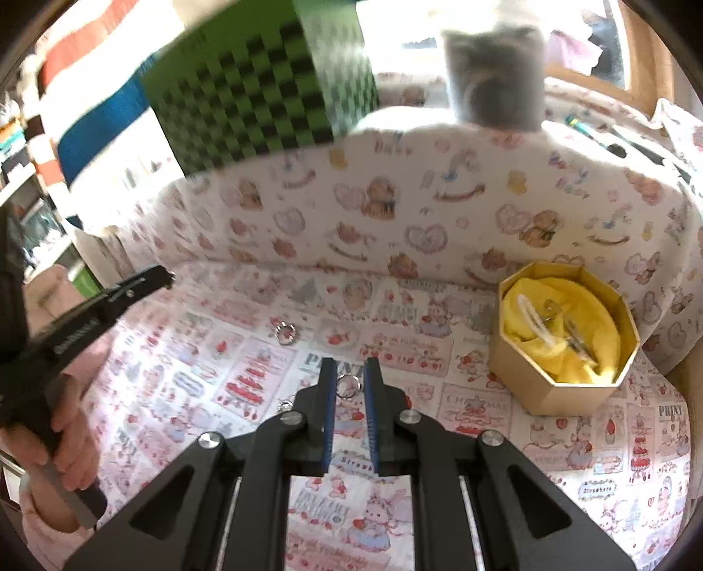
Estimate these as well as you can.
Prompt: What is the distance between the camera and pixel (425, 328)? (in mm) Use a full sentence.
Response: The estimated depth of pixel (425, 328) from the camera is 209 millimeters.

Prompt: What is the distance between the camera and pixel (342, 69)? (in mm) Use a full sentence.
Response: The estimated depth of pixel (342, 69) from the camera is 141 millimeters.

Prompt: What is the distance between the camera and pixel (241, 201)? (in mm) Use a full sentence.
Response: The estimated depth of pixel (241, 201) from the camera is 246 millimeters.

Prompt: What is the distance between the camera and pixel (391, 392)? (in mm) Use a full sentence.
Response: The estimated depth of pixel (391, 392) from the camera is 94 millimeters.

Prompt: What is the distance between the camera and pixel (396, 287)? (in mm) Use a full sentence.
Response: The estimated depth of pixel (396, 287) from the camera is 245 millimeters.

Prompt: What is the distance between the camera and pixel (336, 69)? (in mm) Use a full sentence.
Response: The estimated depth of pixel (336, 69) from the camera is 135 millimeters.

